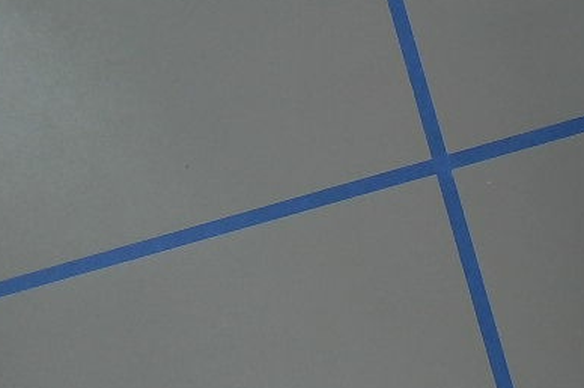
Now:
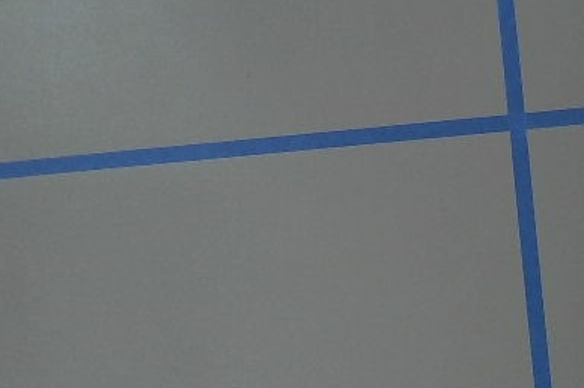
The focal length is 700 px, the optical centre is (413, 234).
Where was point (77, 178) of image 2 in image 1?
[46, 290]
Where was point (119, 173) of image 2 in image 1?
[84, 279]
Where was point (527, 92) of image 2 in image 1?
[446, 135]
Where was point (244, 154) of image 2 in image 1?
[196, 240]
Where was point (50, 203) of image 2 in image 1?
[25, 318]
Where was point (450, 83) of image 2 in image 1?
[374, 140]
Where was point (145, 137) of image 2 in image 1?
[102, 241]
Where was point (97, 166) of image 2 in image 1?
[62, 275]
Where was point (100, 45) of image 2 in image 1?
[46, 164]
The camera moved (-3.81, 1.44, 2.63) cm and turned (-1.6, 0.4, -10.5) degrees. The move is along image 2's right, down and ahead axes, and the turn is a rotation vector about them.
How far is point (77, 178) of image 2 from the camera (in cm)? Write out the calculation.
In image 1: (46, 290)
Lens distortion: small
Without the rotation = (46, 290) rotated by (1.6, -0.4, 10.5) degrees = (38, 202)
Disparity in x = 38 - 77 = -39 px
Pixels from centre = 38 - 413 = -375 px
Depth = (focal length × move right - pixels from centre × move ahead) / disparity = (700 × (-3.81) - (-375) × 2.63) / (-39) = (-2667 - (-986.25)) / (-39) = -1680.75 / (-39) = 43.1 cm
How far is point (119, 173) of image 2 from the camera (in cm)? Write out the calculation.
In image 1: (84, 279)
Lens distortion: small
Without the rotation = (84, 279) rotated by (1.6, -0.4, 10.5) degrees = (77, 198)
Disparity in x = 77 - 119 = -42 px
Pixels from centre = 77 - 413 = -336 px
Depth = (focal length × move right - pixels from centre × move ahead) / disparity = (700 × (-3.81) - (-336) × 2.63) / (-42) = (-2667 - (-883.68)) / (-42) = -1783.32 / (-42) = 42.5 cm
